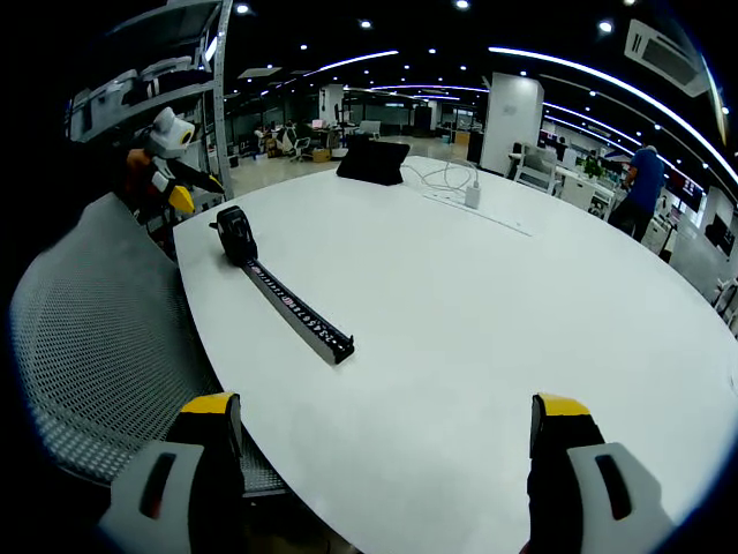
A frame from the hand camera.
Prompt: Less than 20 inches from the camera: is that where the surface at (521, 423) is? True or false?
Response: True.

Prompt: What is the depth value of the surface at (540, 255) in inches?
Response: Maybe 15.9 inches.

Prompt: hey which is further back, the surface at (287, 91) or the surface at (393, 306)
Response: The surface at (287, 91) is further away.

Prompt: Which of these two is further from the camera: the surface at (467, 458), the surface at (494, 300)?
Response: The surface at (494, 300).

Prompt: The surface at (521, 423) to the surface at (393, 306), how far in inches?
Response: About 7.6 inches, straight-line.

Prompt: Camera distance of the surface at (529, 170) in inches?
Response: Roughly 91.1 inches.

